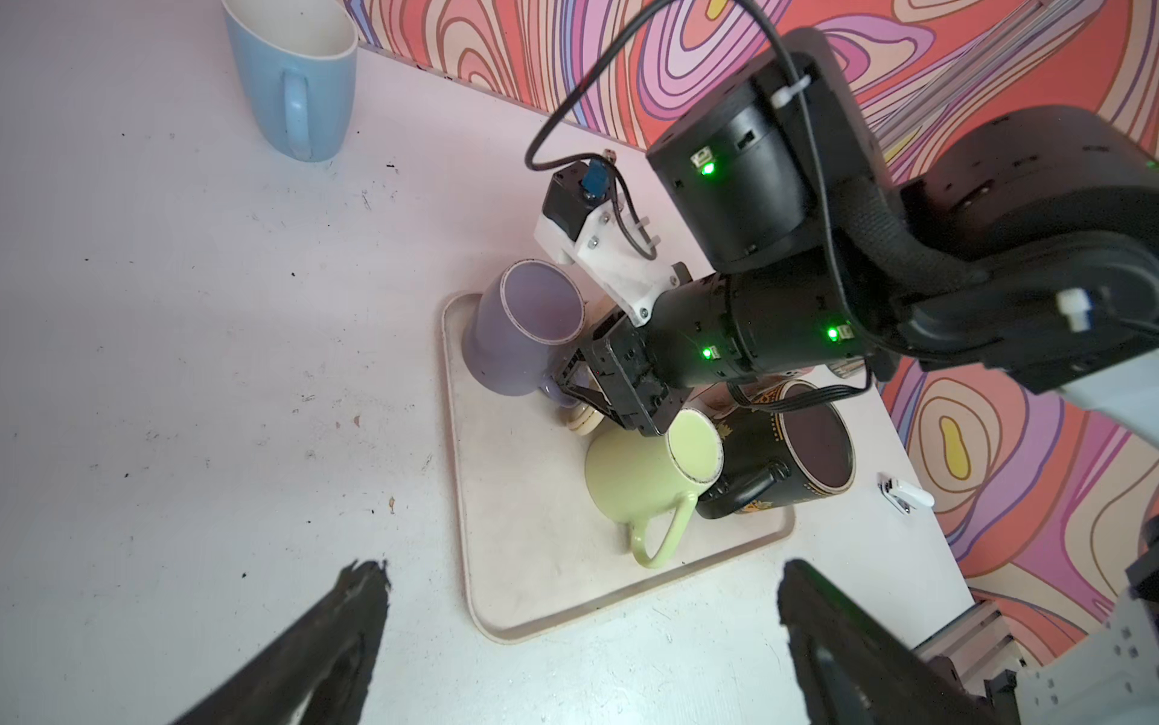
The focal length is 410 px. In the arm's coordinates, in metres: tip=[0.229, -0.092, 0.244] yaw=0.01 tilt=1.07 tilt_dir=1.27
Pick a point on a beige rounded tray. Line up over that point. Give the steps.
Beige rounded tray: at (551, 603)
Where the gripper would land: (412, 603)
Offset right in the picture ≈ 0.101 m
Offset up in the picture ≈ -0.001 m
Picture right, in the arm's axes = (cos(yaw), sin(yaw)) = (cos(0.01), sin(0.01)) = (1.000, 0.010)
Picture up, in the arm's axes = (-sin(yaw), cos(yaw)) = (-0.010, 1.000)
Move = offset right × picture right + offset up × picture up = 0.101 × (1.000, 0.010) + (-0.001) × (-0.010, 1.000) = (0.101, 0.000) m
New position = tip + move = (0.229, -0.092) + (0.101, 0.000) = (0.330, -0.092) m
Distance to move = √(0.101² + 0.000²) = 0.101 m
Lined up before the move (within 0.02 m)? 0.101 ≥ 0.02, so no
